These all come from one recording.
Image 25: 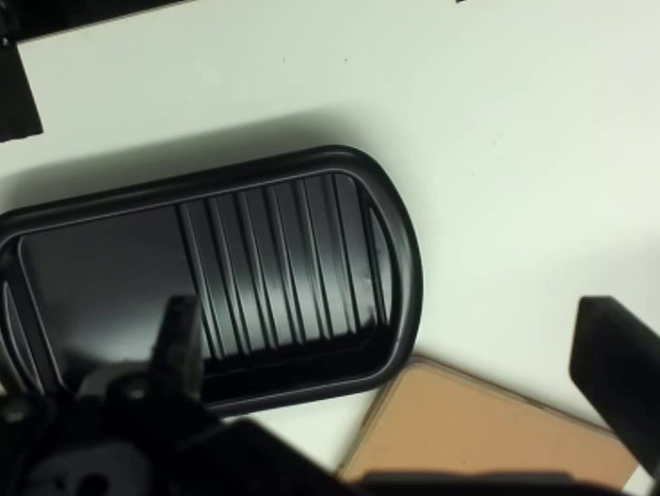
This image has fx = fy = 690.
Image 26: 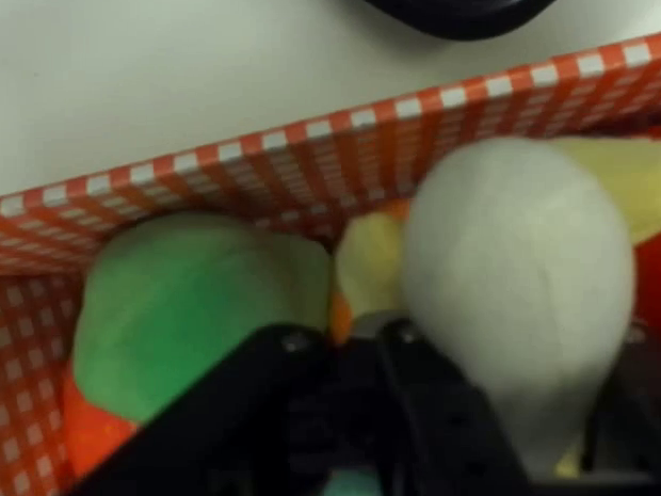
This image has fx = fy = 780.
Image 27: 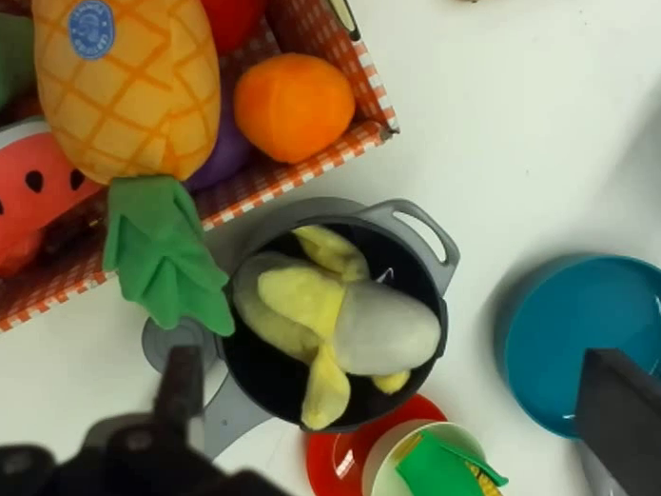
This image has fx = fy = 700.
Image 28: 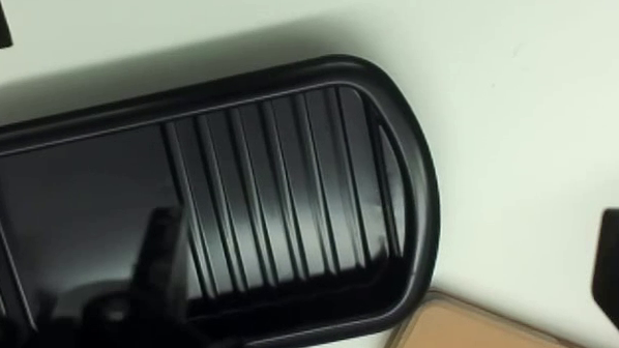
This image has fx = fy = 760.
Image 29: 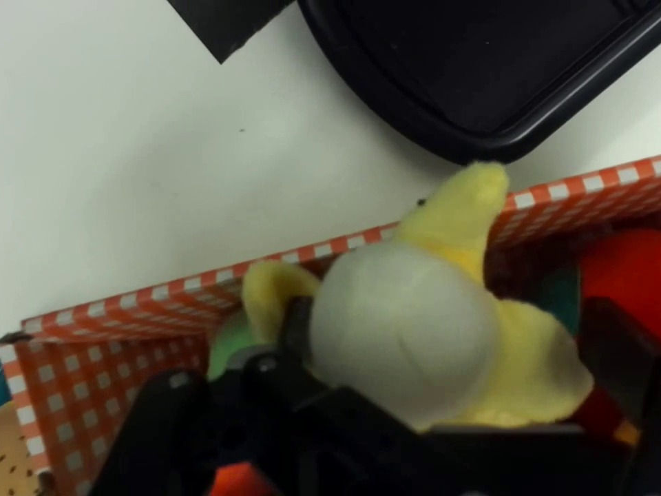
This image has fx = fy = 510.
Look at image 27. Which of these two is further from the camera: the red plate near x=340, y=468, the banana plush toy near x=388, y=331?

The red plate.

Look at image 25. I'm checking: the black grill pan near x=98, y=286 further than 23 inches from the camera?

Nope.

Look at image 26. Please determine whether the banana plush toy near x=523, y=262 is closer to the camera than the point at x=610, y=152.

Yep.

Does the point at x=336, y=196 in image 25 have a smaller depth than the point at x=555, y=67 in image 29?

Nope.

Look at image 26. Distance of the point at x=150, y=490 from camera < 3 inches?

Nope.

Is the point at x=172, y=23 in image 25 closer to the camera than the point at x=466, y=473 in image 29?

Nope.

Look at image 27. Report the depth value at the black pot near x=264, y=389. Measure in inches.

About 14.6 inches.

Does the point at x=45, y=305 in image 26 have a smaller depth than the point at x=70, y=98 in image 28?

Yep.

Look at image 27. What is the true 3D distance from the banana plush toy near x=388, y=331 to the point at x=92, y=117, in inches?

About 6.6 inches.

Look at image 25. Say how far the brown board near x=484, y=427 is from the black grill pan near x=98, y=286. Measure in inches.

About 10.2 inches.

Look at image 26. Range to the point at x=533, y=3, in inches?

About 9.6 inches.

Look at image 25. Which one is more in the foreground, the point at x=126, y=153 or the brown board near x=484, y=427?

The point at x=126, y=153.

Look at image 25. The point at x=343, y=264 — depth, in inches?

About 16.6 inches.

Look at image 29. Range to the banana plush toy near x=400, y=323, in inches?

About 4.7 inches.

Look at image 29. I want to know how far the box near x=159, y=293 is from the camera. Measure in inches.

About 6.3 inches.

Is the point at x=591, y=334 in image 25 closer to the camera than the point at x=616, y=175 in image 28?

Yep.

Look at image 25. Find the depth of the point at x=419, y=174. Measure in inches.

About 16.3 inches.

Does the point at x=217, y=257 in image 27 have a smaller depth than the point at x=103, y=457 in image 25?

Nope.

